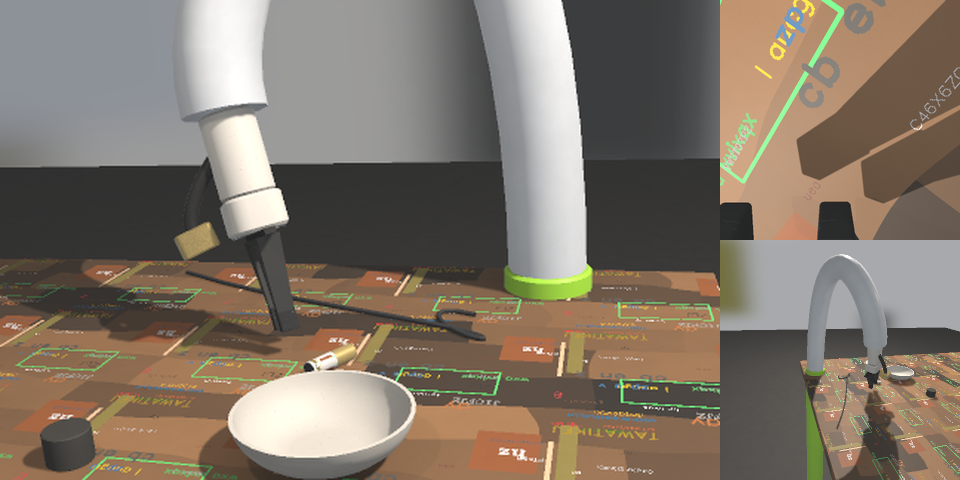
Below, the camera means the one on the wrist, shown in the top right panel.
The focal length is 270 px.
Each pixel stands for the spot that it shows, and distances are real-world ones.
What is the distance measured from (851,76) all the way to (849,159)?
0.102ft

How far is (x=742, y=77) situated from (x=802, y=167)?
0.137ft

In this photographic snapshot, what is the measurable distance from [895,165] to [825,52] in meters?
0.047

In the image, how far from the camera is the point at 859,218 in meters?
0.108

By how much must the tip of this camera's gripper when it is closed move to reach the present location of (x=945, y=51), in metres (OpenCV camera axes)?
(0.050, -0.056, -0.010)

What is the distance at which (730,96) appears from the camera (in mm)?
106

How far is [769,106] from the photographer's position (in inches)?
4.06

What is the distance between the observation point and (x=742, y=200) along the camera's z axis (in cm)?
12.1

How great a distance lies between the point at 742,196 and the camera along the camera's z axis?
12.1cm

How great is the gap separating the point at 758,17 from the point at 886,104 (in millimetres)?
54

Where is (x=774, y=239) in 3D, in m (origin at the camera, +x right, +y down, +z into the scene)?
(-0.030, 0.055, 0.123)

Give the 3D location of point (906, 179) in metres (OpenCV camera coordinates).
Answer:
(0.024, 0.021, 0.097)

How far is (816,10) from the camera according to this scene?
3.45 inches

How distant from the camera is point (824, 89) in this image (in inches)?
3.74

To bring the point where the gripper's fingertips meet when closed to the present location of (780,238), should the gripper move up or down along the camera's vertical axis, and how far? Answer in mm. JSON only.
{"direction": "down", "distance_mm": 18}

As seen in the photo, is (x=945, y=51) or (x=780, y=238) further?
(x=780, y=238)

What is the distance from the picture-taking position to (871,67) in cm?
8.8

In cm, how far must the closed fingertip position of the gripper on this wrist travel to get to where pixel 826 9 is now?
7.2

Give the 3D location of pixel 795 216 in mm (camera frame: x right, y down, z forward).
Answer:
(-19, 42, 116)

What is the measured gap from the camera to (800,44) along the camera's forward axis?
0.092 meters

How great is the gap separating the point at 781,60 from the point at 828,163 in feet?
0.138
